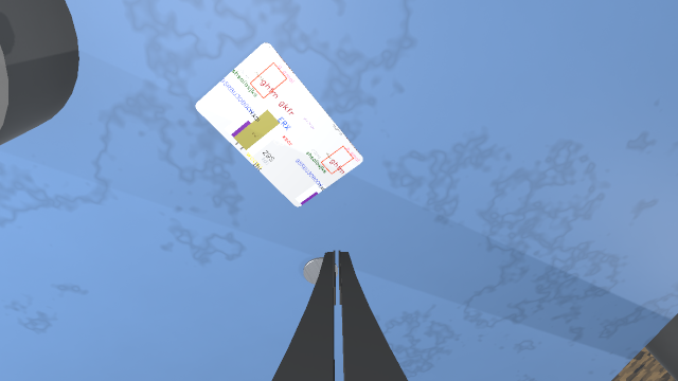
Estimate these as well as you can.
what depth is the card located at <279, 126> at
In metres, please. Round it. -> The depth is 0.20 m.
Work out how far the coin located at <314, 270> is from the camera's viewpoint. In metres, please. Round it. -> 0.25 m or so.
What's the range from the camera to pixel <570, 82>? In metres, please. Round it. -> 0.20 m or so.
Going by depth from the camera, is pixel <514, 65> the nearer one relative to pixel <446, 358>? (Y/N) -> Y
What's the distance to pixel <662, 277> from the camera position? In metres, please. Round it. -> Roughly 0.29 m from the viewpoint.
